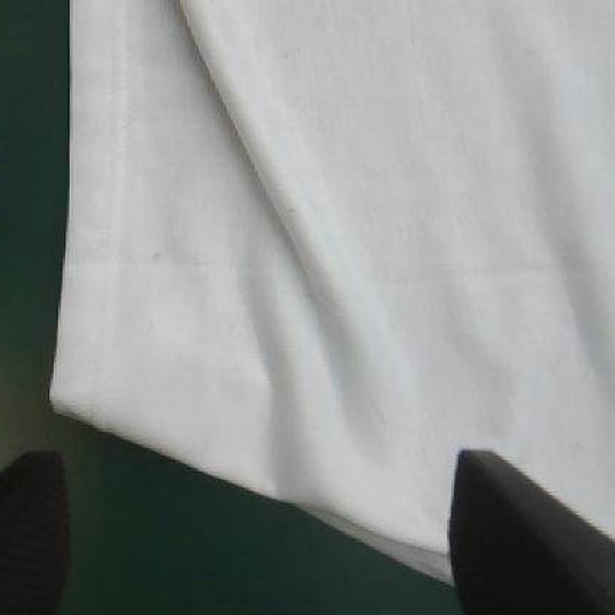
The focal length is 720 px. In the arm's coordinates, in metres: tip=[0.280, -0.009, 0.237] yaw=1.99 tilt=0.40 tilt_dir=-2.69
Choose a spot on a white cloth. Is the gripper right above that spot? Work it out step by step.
White cloth: pixel (386, 235)
Spot straight below the gripper: (267, 407)
Offset right in the image ≈ 0.048 m
Offset up in the image ≈ 0.065 m
Image right, in the arm's axes = (cos(yaw), sin(yaw)) = (cos(1.99), sin(1.99)) = (-0.407, 0.913)
Image up, in the arm's axes = (-sin(yaw), cos(yaw)) = (-0.913, -0.407)
Move = offset right · image right + offset up · image up = 0.048 · (-0.407, 0.913) + 0.065 · (-0.913, -0.407) = (-0.079, 0.017) m
New position = tip + move = (0.280, -0.009) + (-0.079, 0.017) = (0.201, 0.008) m
Length of the move = √((-0.079)² + 0.017²) = 0.081 m
Lined up (within 0.02 m)? 0.081 ≥ 0.02, so no
